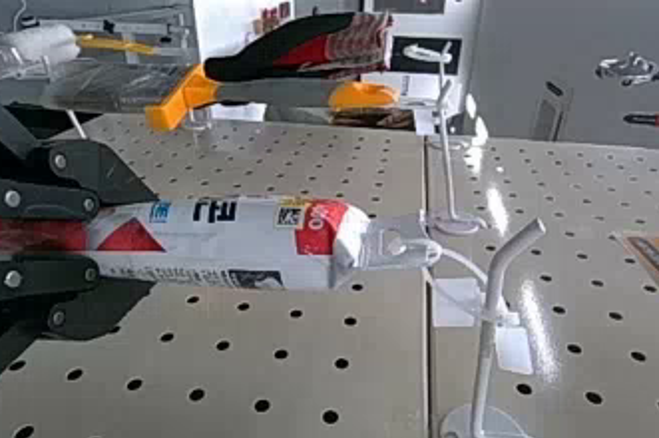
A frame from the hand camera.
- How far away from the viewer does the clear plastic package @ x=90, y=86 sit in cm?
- Looks like 28.4 cm.
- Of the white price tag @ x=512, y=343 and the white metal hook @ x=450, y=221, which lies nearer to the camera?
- The nearer one is the white price tag.
